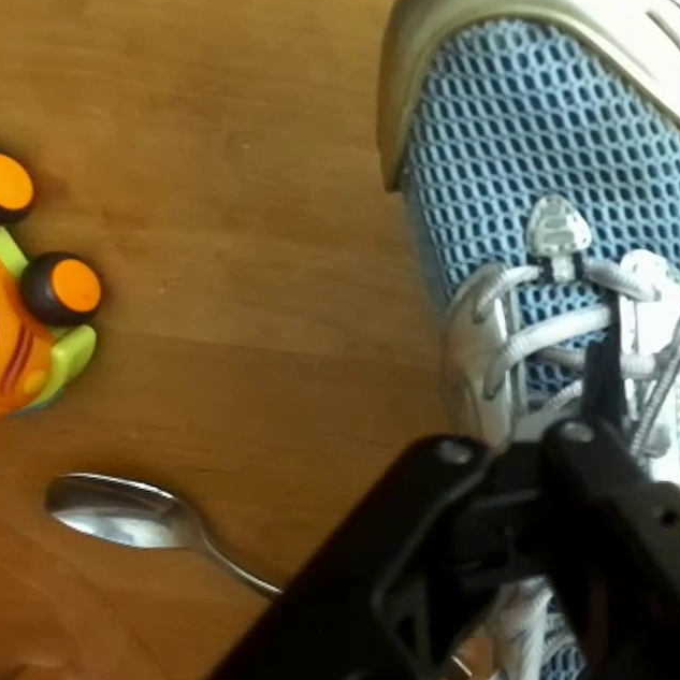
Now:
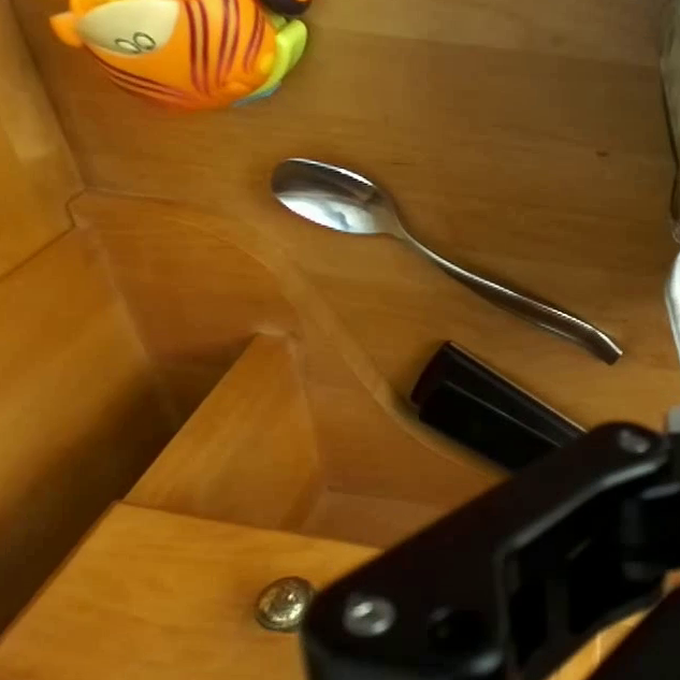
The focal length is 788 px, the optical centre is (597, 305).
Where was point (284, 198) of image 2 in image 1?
[62, 516]
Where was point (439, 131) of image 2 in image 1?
[253, 437]
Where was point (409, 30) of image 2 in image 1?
[217, 335]
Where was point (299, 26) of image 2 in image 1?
[85, 332]
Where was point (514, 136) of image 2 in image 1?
[338, 443]
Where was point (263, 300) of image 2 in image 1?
[34, 626]
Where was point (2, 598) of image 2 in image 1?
out of view
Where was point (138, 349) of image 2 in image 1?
out of view
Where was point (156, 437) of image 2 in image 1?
out of view
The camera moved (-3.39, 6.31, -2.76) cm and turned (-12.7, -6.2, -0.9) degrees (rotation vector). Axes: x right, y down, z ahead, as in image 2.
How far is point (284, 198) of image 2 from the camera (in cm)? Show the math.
In image 1: (62, 516)
Lens distortion: small
With the camera's turn undone = (62, 516) rotated by (12.7, 6.2, 0.9) degrees = (191, 322)
Shift in y = 322 - 198 = 124 px
Pixels from centre = 322 - 305 = 17 px
Depth = (focal length * move down - pixels from centre * move ahead) / shift = (788 * 6.31 - 17 * (-2.76)) / 124 = (4972.28 - (-46.92)) / 124 = 5019.2 / 124 = 40.5 cm
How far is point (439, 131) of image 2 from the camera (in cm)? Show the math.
In image 1: (253, 437)
Lens distortion: small
With the camera's turn undone = (253, 437) rotated by (12.7, 6.2, 0.9) degrees = (353, 255)
Shift in y = 255 - 131 = 124 px
Pixels from centre = 255 - 305 = -50 px
Depth = (focal length * move down - pixels from centre * move ahead) / shift = (788 * 6.31 - (-50) * (-2.76)) / 124 = (4972.28 - 138) / 124 = 4834.28 / 124 = 39.0 cm
